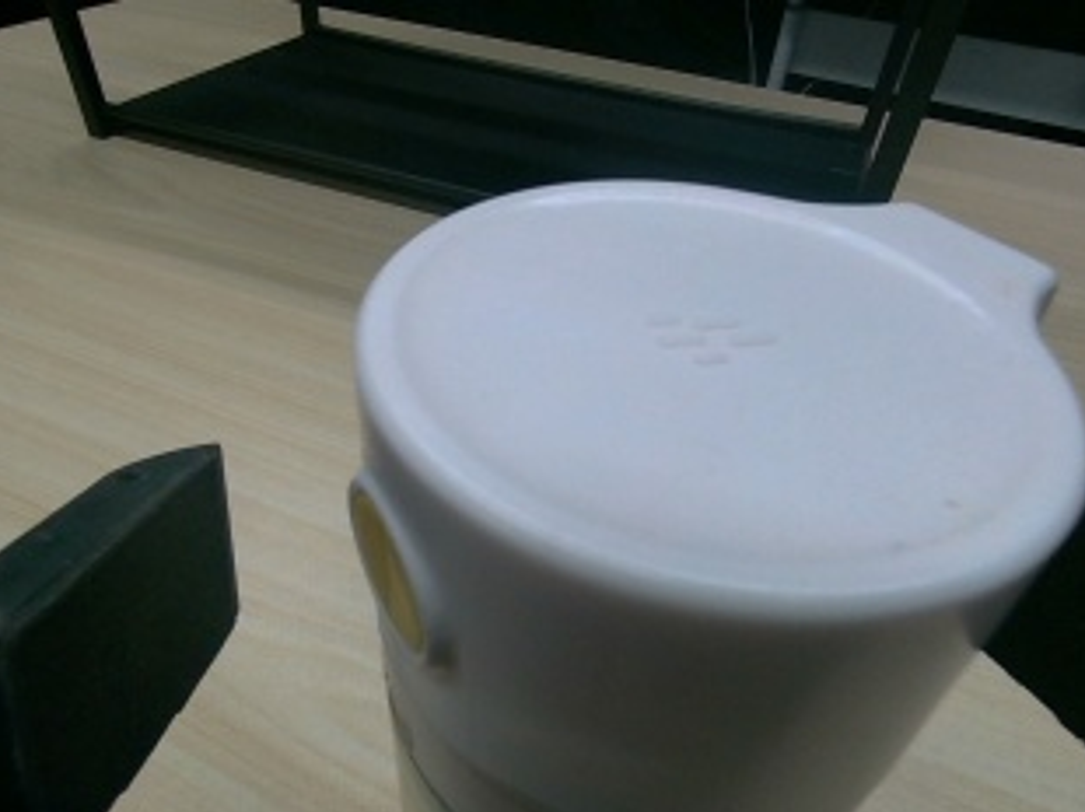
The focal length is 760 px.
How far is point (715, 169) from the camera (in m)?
0.428
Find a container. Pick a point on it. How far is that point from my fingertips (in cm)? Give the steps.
Where the fingertips would meet: pixel (587, 463), depth ≈ 11.2 cm
Container: pixel (698, 435), depth ≈ 5.7 cm
Forward = object depth − fingertip depth = 5.7 − 11.2 = -5.5 cm
Right of the fingertips ≈ 0.4 cm
Down from the fingertips ≈ -0.5 cm
Straight-line distance = √(forward² + right² + down²) = √((-5.5)² + 0.4² + (-0.5)²) = 5.5 cm
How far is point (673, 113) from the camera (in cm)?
49.7
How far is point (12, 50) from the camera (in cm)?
53.6
